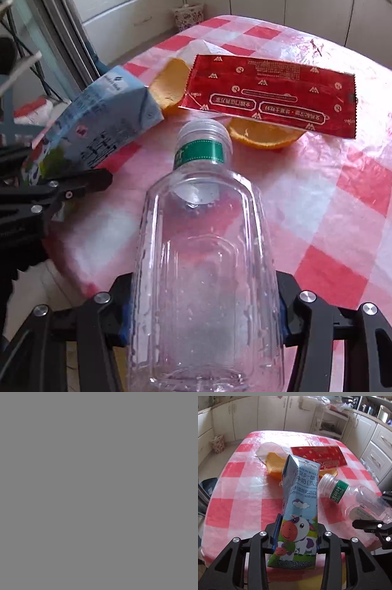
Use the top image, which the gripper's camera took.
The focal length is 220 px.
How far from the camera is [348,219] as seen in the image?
135 millimetres

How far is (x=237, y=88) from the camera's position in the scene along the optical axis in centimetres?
16.4

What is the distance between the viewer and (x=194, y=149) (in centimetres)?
12.4

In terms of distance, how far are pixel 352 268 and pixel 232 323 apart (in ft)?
0.347

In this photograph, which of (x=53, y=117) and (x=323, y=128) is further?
(x=53, y=117)

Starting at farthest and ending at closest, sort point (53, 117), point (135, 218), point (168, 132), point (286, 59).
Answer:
point (53, 117)
point (286, 59)
point (168, 132)
point (135, 218)

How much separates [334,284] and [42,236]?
176mm

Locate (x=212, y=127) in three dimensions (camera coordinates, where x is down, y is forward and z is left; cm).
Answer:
(-4.3, 13.4, -1.0)

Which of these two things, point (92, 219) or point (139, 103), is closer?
point (139, 103)

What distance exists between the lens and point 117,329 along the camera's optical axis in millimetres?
67

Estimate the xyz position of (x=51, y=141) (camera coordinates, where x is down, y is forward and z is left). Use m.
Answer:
(-0.038, 0.122, 0.098)

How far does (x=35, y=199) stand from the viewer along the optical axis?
10.2 centimetres

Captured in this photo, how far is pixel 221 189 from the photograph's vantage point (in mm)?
111

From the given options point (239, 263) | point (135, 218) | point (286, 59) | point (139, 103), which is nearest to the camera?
point (239, 263)

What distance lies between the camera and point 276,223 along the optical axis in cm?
14.5

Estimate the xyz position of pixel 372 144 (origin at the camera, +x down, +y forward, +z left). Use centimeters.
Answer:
(-5.3, 16.2, -17.5)

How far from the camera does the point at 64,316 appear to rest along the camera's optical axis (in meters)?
0.068

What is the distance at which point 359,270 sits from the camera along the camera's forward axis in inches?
4.57

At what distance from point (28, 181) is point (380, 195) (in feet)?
0.904

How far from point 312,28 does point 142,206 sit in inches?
50.74

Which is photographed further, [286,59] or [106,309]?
[286,59]

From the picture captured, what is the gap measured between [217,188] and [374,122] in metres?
0.212

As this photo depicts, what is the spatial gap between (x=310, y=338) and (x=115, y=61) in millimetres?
1449
